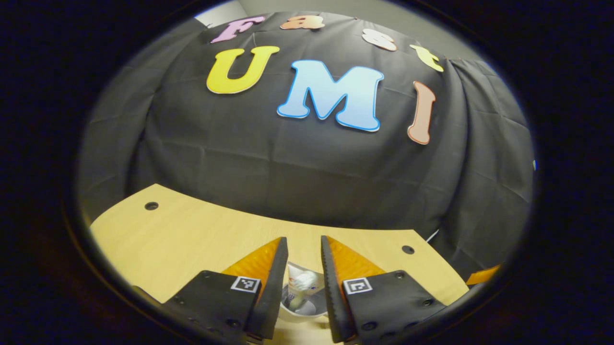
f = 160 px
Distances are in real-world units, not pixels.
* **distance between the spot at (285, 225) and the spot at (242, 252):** 8.3 in
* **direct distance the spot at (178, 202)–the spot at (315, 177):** 25.3 in
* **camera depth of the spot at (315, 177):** 27.9 in
